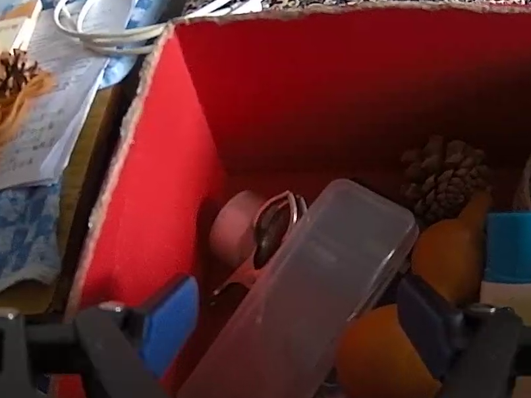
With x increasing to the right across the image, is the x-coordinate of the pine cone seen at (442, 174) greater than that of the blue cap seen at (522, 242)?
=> no
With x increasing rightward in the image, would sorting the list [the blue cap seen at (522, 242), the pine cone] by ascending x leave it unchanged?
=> no
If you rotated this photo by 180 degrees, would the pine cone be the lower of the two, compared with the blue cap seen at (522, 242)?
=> yes
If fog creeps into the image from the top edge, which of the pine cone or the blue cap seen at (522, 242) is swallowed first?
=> the pine cone
